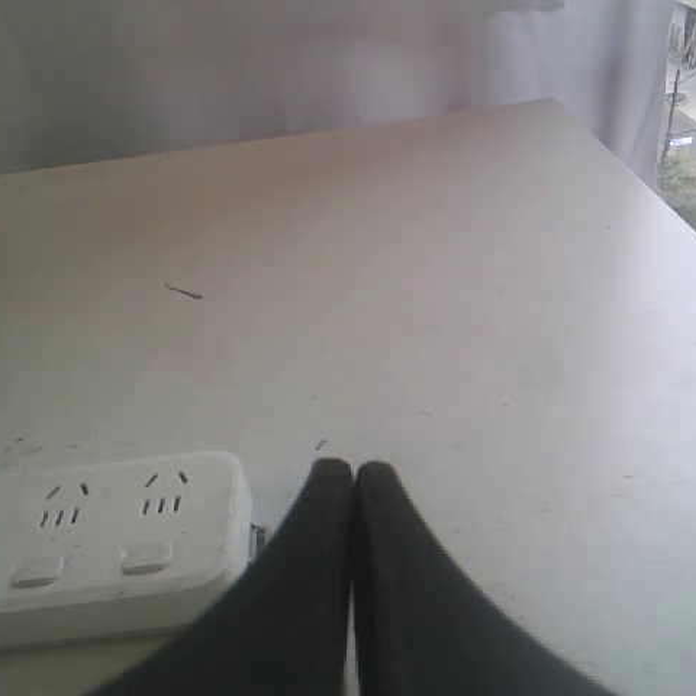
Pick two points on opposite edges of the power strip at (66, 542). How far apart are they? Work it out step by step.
Actual size ≈ 7.1 cm
Edges: (58, 470), (78, 638)
Apparent size = √((78 − 58)² + (638 − 470)²) = 169 px
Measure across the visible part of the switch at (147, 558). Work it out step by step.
Actual size ≈ 1.9 cm
Edges: (123, 558), (171, 558)
Apparent size = 171 − 123 = 48 px
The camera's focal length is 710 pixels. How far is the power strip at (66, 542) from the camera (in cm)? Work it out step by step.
Distance = focal length × actual size ÷ apparent size = 710 × 7.1 ÷ 169 = 29.8 cm
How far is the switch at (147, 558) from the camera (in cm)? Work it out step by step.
Distance = focal length × actual size ÷ apparent size = 710 × 1.9 ÷ 48 = 28.1 cm
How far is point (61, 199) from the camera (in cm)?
61.7
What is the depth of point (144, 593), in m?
0.269
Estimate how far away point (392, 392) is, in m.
0.390
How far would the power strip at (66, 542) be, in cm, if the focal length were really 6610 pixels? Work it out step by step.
Distance = focal length × actual size ÷ apparent size = 6610 × 7.1 ÷ 169 = 277.7 cm
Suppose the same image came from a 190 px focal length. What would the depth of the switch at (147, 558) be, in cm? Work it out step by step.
Distance = focal length × actual size ÷ apparent size = 190 × 1.9 ÷ 48 = 7.5 cm
